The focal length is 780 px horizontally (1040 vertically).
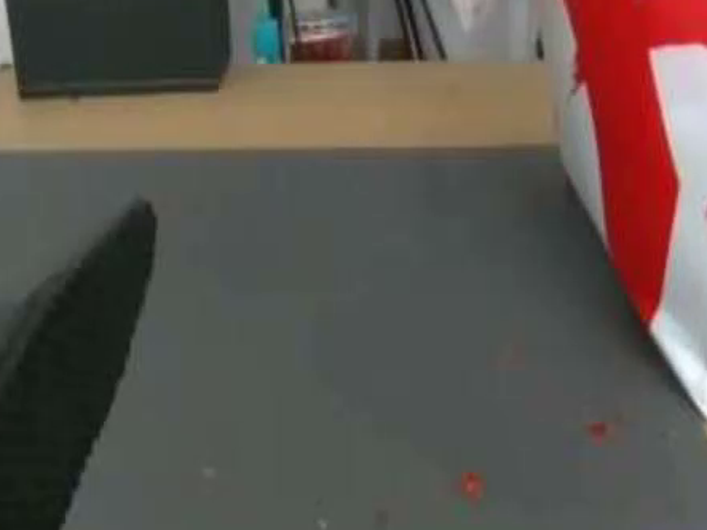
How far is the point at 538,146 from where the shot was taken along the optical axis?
26.05 inches

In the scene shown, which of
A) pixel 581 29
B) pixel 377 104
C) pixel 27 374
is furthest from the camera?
pixel 377 104

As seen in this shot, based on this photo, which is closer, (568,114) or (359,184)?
(568,114)

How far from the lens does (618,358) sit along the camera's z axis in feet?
1.28

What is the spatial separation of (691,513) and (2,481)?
277mm

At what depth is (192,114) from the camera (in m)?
0.77

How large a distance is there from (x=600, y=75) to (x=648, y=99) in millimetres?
32

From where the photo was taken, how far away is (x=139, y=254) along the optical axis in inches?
4.66

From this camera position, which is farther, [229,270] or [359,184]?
[359,184]

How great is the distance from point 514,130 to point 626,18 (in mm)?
363

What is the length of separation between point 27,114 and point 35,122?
39 millimetres

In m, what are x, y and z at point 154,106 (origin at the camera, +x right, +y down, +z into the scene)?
(-0.198, -0.121, 0.794)

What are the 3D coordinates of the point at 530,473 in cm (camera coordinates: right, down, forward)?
(7.5, 6.5, 32.2)

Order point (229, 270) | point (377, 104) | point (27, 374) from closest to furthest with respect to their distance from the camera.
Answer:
1. point (27, 374)
2. point (229, 270)
3. point (377, 104)

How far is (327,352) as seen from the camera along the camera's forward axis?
1.327 feet

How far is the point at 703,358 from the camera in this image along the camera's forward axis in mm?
342

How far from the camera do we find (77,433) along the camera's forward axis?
0.10 meters

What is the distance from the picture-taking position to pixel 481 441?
341mm

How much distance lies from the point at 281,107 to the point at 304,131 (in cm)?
7.1

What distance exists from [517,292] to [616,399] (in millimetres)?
99

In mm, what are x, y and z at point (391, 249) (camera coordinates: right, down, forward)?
(26, -8, 502)

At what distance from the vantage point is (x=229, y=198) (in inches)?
22.96

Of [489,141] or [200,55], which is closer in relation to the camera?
[489,141]
